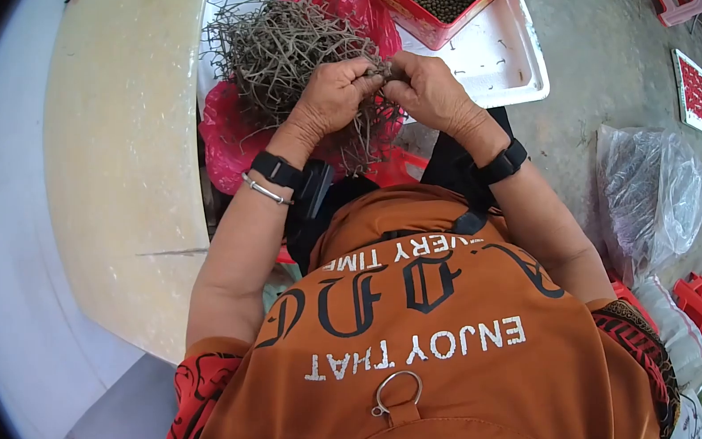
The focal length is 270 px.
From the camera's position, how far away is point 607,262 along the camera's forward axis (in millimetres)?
841

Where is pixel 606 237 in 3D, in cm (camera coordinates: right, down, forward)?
(106.5, 7.6, 76.3)

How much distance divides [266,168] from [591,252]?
0.35 m

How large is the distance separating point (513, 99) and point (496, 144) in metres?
0.18

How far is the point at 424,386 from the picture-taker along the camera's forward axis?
0.13 metres

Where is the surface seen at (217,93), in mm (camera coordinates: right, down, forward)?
(-238, -217, 401)

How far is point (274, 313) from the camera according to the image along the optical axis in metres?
0.20

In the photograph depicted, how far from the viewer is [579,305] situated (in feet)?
0.42

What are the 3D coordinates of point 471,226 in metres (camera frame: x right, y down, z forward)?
(0.121, 0.007, 0.257)

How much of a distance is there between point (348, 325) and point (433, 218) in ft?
0.48

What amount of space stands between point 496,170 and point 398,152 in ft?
1.85

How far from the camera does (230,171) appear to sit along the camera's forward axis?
41.8cm

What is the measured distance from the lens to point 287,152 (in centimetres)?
27.3

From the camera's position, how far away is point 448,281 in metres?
0.18

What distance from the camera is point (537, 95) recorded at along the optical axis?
320 mm

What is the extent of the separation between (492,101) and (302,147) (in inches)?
11.33

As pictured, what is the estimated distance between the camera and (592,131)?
0.71 meters

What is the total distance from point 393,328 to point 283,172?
0.628ft
